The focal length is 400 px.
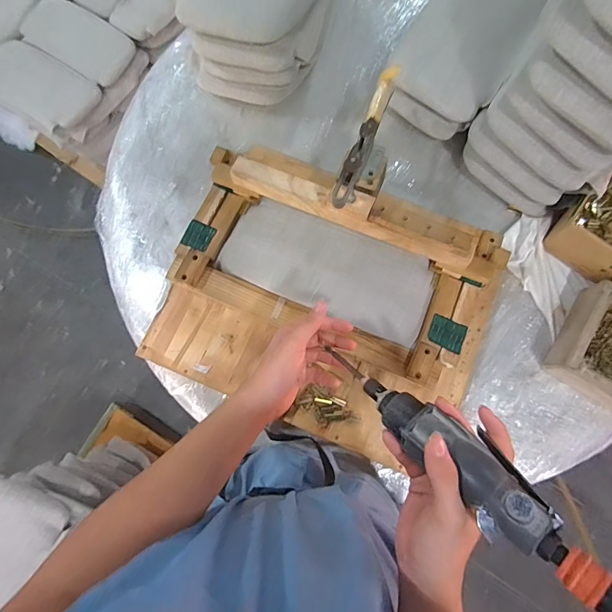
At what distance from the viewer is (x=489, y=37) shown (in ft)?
2.12

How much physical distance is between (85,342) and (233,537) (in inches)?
58.16

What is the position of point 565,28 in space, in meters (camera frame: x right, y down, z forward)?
(0.311, -0.333, 0.429)

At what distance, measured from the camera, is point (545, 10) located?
454 mm

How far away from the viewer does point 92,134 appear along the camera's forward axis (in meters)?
1.45

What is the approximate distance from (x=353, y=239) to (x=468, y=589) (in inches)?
49.44

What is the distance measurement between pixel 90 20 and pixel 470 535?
202.4 cm

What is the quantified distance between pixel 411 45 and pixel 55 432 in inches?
67.39

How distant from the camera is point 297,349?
0.46 m

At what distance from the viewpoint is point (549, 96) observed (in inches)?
19.02

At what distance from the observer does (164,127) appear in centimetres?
83.2

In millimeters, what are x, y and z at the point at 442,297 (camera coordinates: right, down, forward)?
(228, -16, 644)

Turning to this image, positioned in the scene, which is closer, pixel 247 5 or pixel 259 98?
pixel 247 5

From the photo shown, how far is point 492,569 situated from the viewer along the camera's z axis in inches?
51.84

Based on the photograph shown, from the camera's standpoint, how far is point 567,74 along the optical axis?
475mm

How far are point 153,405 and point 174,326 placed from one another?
39.82 inches

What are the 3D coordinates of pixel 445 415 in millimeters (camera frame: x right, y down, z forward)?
(133, 102, 373)

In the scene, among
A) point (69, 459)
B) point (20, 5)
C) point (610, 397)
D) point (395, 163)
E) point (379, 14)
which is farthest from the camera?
point (20, 5)

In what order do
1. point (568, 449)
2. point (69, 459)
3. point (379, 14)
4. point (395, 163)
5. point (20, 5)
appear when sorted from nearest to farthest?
point (568, 449)
point (395, 163)
point (379, 14)
point (69, 459)
point (20, 5)

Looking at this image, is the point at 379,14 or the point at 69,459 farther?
the point at 69,459

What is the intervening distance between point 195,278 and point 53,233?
56.60 inches

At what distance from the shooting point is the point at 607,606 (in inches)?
10.19

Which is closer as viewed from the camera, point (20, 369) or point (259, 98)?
point (259, 98)
